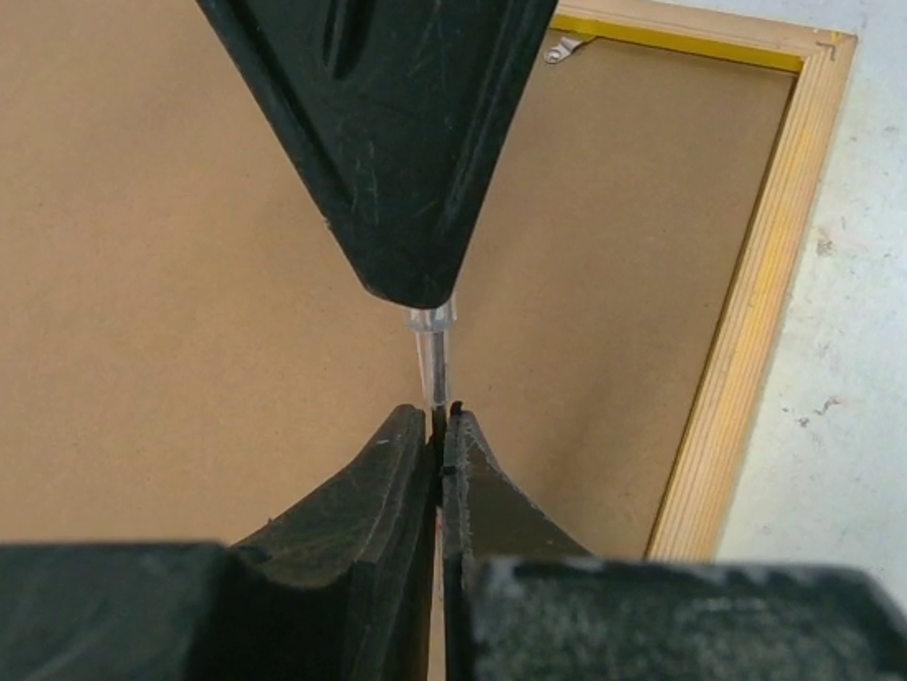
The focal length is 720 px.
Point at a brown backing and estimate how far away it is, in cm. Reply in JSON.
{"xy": [89, 356], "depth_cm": 26.0}
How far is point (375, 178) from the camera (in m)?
0.10
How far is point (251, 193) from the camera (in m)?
0.28
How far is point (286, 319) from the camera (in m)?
0.25
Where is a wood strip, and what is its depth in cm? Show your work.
Location: (696, 498)
Edge pixels: (731, 290), (784, 306)
Span in the image = √((784 - 731)² + (306 - 290)²) = 55 px
True span ≈ 1.6 cm
Depth = focal length · true span / span in the image = 720 · 1.6 / 55 = 20.9 cm
